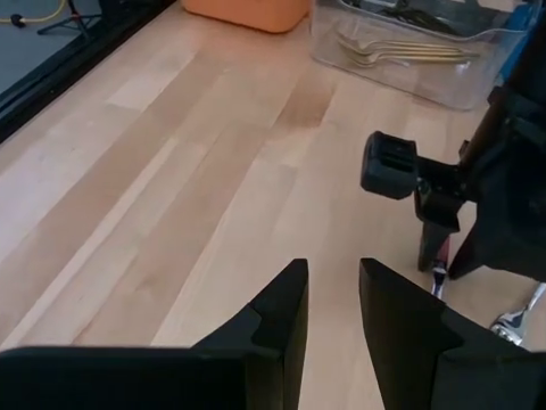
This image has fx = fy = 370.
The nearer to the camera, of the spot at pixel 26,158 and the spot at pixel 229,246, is the spot at pixel 229,246.
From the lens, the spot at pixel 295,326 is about 69 mm away.
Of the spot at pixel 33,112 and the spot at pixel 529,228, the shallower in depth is the spot at pixel 529,228.
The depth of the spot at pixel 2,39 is 2082 mm.
